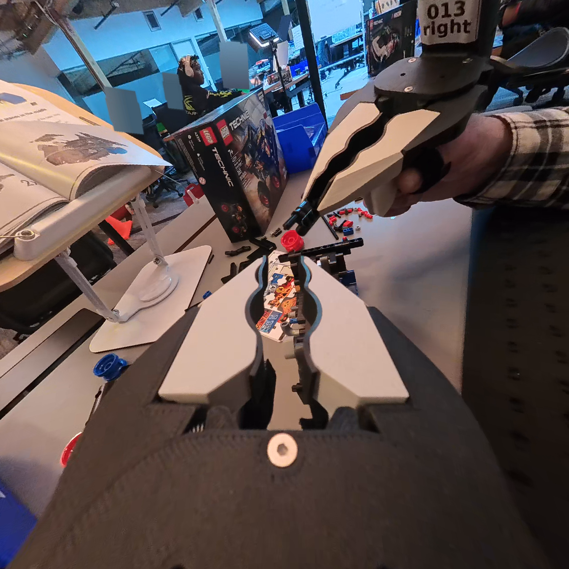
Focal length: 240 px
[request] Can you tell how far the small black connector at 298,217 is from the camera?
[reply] Around 14.7 cm.
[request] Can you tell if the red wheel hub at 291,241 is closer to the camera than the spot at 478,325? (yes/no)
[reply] no
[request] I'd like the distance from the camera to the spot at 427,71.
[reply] Looks like 17.4 cm.
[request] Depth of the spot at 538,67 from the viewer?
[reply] That's 37.8 cm.
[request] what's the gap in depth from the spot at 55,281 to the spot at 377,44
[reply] The spot at 377,44 is 27.4 cm farther back.
